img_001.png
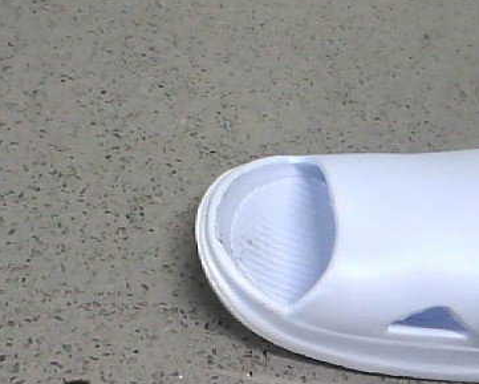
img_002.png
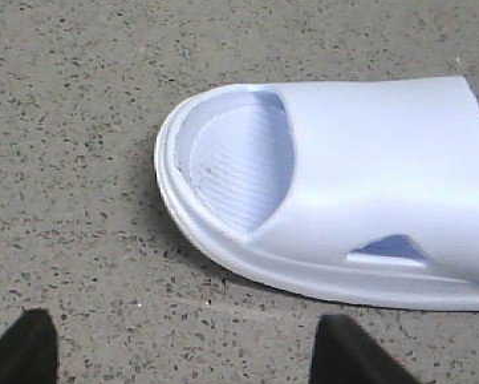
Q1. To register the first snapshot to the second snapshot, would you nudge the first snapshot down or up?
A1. up

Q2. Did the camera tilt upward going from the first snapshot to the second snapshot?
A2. no

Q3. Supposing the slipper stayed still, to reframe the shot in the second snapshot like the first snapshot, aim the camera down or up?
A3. up

